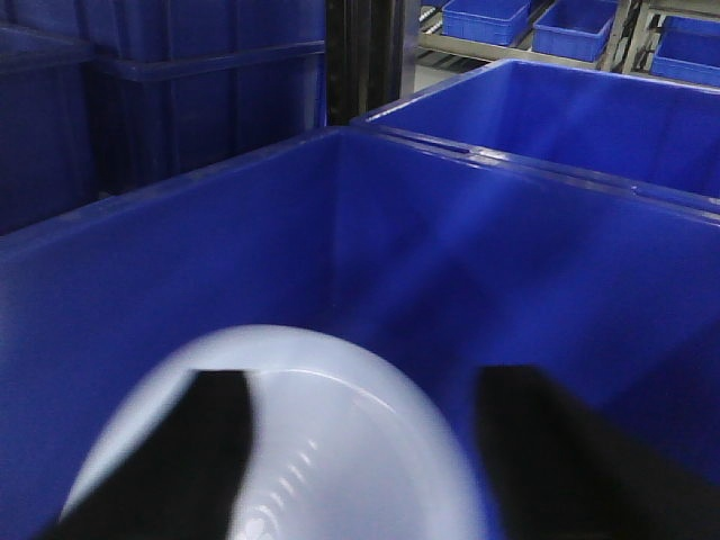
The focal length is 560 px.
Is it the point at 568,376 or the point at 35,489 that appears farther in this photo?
the point at 568,376

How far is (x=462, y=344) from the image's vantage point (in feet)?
1.558

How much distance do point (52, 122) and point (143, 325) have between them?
0.354 m

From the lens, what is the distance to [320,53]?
77.8 centimetres

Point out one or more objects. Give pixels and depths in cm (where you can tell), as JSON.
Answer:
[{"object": "plate", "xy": [339, 451]}, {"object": "large blue bin", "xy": [473, 249], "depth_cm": 43.7}]

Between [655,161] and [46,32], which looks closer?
[46,32]

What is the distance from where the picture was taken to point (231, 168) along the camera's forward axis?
36.0 cm

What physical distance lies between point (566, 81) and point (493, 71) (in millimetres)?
112

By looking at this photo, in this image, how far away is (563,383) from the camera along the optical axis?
452 millimetres

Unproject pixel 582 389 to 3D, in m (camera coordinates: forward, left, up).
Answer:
(0.431, -0.171, -0.107)

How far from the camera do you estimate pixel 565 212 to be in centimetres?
38.9

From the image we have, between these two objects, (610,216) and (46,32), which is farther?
(46,32)

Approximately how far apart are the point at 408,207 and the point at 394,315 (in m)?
0.106

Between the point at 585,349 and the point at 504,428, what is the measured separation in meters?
0.351

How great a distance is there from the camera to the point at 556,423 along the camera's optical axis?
0.092 m

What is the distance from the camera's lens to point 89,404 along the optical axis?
1.005 feet

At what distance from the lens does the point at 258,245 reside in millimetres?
403

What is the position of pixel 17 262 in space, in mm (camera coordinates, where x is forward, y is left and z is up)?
(252, 154, -5)
